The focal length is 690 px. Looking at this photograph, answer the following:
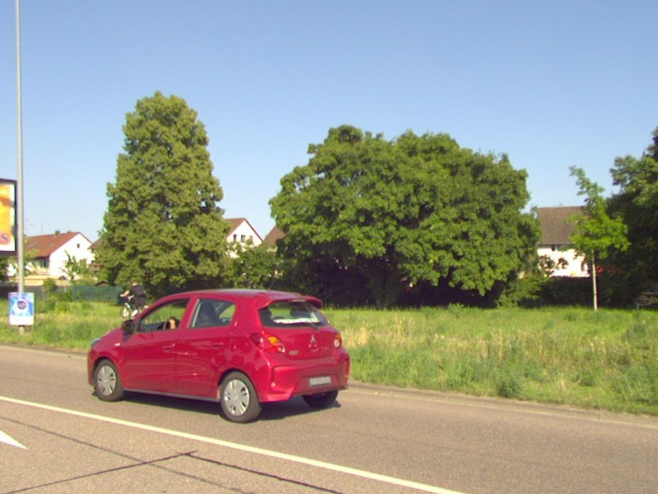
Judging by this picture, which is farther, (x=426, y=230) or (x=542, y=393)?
(x=426, y=230)

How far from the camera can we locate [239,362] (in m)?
7.48

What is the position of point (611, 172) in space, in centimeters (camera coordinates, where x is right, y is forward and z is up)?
(1416, 3529, 360)

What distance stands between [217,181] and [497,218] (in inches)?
875

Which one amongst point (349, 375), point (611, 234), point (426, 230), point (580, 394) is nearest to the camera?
point (349, 375)

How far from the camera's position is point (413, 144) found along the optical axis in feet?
129

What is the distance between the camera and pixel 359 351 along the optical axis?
6784 mm

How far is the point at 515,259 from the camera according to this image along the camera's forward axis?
3770 centimetres

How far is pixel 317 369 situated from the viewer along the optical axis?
6804 mm

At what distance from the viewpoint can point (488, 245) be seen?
37.3 meters

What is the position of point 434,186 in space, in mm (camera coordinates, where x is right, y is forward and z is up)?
(5376, 35536, 2971)

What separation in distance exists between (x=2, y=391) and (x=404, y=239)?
2754 cm

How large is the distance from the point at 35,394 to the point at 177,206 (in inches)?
1498

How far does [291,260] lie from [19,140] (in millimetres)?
24791

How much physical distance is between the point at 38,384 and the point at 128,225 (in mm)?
37921

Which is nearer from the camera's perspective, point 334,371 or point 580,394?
point 334,371

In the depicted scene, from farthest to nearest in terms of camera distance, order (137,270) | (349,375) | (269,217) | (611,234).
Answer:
(137,270) > (269,217) > (611,234) > (349,375)

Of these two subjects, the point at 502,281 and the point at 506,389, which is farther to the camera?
the point at 502,281

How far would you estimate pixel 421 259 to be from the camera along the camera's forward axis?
36.2 meters

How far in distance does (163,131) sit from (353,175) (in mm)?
16763

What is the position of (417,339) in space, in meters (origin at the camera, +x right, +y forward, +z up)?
(0.96, 7.51, -0.97)

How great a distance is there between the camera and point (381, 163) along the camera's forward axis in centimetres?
3600

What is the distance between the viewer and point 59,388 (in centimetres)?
1053
